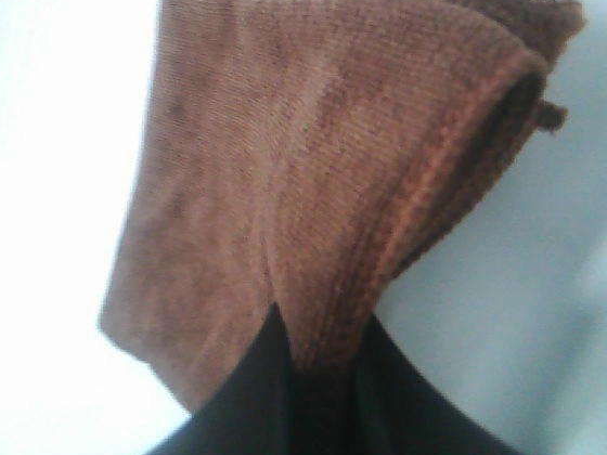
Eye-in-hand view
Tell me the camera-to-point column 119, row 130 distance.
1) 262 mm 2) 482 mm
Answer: 1)
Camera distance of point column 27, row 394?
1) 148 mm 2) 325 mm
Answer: 2)
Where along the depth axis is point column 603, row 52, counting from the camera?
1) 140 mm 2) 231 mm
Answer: 1)
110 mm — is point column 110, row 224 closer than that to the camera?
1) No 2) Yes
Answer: 1)
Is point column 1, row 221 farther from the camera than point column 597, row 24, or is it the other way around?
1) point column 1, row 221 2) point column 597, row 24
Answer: 1)
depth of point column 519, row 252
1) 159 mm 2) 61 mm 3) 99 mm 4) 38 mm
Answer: 1)
